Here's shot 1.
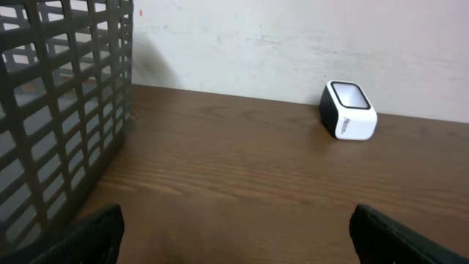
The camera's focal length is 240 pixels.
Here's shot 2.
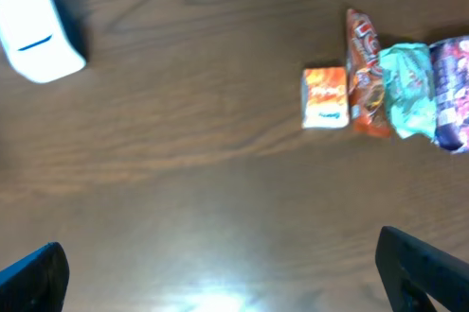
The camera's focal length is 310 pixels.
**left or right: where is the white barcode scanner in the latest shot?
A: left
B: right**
A

